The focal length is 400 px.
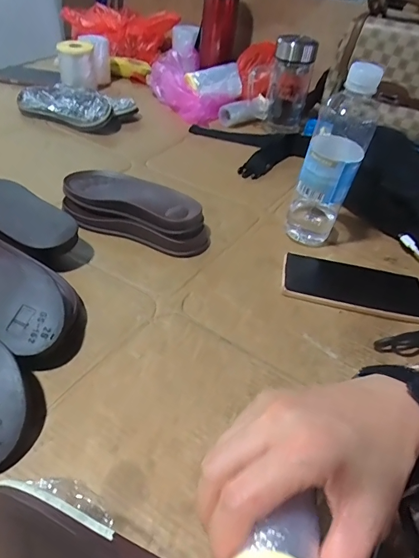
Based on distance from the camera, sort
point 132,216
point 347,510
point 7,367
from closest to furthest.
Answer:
point 347,510 → point 7,367 → point 132,216

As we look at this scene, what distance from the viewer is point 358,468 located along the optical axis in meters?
0.188

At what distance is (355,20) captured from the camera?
72.3cm

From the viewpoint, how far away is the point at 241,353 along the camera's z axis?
388mm

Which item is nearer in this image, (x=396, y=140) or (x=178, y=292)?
(x=178, y=292)

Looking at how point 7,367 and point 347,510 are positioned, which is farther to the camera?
point 7,367

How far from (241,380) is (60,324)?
0.169m

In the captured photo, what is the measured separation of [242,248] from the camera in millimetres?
524

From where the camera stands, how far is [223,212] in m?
0.579

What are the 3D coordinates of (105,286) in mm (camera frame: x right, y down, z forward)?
(-117, 9, 441)

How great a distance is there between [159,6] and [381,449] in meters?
1.136

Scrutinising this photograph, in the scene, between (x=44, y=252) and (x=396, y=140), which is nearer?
(x=44, y=252)

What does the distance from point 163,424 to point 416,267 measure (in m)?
0.391

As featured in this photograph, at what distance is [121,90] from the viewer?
3.044ft

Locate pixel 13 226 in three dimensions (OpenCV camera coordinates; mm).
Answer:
(-214, -57, 435)

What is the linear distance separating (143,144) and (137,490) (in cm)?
59.9

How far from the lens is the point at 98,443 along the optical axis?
0.987ft

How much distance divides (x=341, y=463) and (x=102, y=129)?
70.2cm

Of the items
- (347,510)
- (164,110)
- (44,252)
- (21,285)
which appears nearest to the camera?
(347,510)

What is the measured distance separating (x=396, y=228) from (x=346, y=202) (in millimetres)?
84

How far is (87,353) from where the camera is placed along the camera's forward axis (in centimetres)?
36.4

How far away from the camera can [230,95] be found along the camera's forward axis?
85.2cm

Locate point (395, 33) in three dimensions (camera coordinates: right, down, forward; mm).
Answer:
(304, -399, 693)
